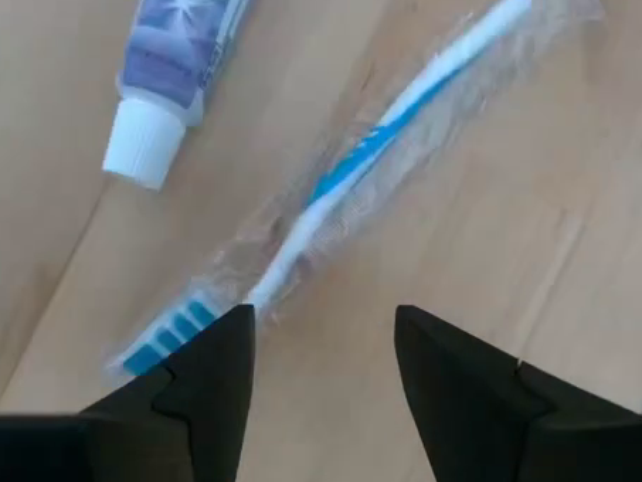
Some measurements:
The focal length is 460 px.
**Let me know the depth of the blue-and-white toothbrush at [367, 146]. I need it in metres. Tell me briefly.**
About 0.139 meters.

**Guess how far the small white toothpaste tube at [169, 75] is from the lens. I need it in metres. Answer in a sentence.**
It's about 0.109 meters away.

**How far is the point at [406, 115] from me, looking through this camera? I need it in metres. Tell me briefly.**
0.143 meters or so.

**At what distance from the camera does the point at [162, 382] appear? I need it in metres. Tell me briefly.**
0.067 meters from the camera.

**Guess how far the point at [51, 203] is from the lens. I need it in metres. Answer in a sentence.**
The camera is 0.122 meters from the point at [51, 203].

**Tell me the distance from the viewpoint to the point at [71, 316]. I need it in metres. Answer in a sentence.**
The point at [71, 316] sits about 0.125 meters away.

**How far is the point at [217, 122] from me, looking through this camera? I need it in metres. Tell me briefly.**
Looks like 0.132 meters.

